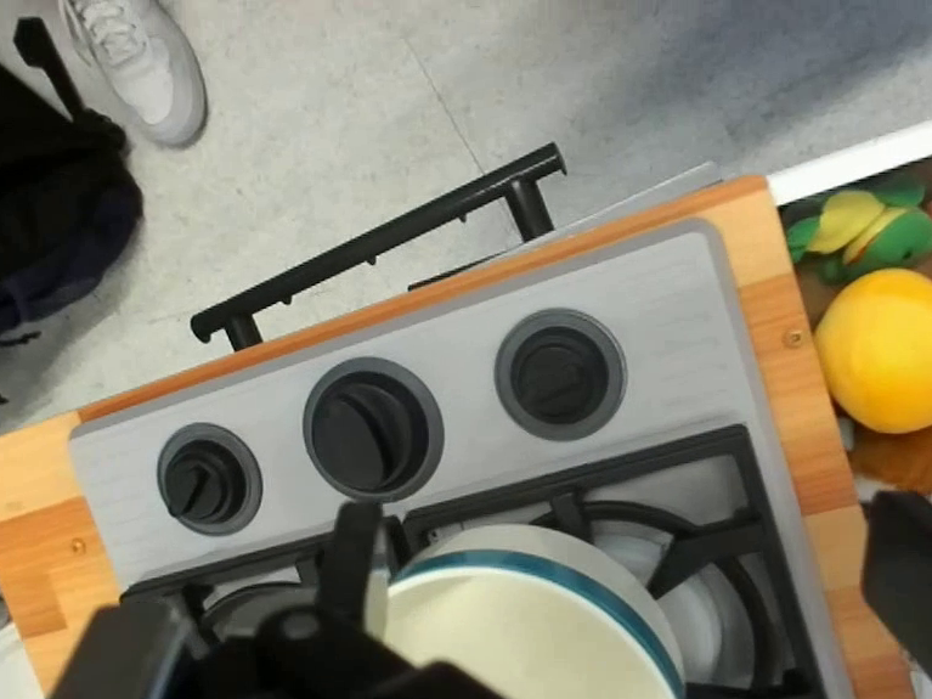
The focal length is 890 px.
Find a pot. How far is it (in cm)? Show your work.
Position in the image: (526, 638)
Edge pixels: (414, 561), (684, 691)
Span in the image = sqrt((684 - 414)**2 + (691 - 561)**2) = 300 px
Actual span ~ 8.9 cm
Depth = focal length * actual span / span in the image = 890 * 8.9 / 300 = 26.4 cm
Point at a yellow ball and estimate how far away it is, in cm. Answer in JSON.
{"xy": [897, 350], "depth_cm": 33.2}
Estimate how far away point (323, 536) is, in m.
0.363
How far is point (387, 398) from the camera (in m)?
0.339
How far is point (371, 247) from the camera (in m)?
0.415
